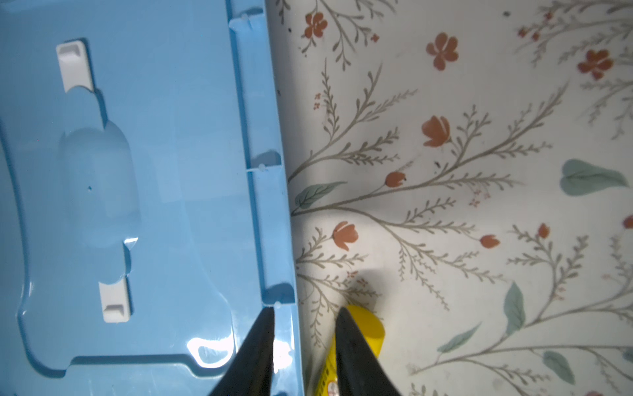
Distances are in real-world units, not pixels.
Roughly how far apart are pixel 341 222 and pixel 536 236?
0.107 m

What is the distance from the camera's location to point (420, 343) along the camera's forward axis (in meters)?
0.133

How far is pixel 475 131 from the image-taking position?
12.1 centimetres

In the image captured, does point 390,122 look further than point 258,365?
Yes

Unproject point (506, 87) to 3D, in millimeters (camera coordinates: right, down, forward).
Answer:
(107, -52, 117)

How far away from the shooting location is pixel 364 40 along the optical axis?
0.123 metres

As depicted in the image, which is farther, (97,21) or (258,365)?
(97,21)

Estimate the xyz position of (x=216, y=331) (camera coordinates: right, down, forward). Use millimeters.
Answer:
(-56, 82, 141)

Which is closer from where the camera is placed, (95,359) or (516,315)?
(516,315)

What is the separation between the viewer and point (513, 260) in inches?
4.88

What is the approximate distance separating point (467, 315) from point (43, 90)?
0.289 meters

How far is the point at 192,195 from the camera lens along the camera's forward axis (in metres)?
0.135

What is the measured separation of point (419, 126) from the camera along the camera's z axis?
123 mm

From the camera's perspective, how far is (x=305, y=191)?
133mm

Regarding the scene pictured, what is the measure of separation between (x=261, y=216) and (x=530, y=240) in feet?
0.496

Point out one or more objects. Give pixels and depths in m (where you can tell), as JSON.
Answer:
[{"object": "yellow tube", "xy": [368, 329]}, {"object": "blue lid", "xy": [154, 171], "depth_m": 0.136}]

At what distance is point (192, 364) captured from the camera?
145 mm

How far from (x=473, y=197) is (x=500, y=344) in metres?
0.082
